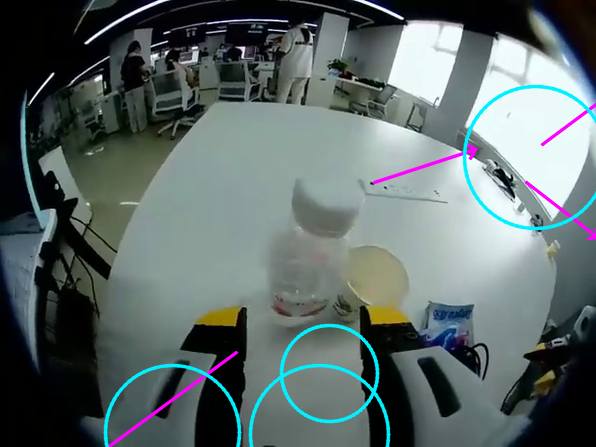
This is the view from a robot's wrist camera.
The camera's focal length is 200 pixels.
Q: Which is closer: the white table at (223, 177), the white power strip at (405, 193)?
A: the white table
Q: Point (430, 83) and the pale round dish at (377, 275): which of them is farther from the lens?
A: point (430, 83)
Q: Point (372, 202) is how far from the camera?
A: approx. 37.1 cm
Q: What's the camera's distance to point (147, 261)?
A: approx. 21.0 cm
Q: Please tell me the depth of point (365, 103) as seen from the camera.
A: approx. 253.4 cm
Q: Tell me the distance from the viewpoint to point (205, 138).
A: approx. 45.1 cm
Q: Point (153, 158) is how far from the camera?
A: approx. 152.6 cm
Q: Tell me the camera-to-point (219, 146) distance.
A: approx. 42.7 cm
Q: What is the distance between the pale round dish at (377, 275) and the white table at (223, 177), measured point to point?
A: approx. 31.5 cm
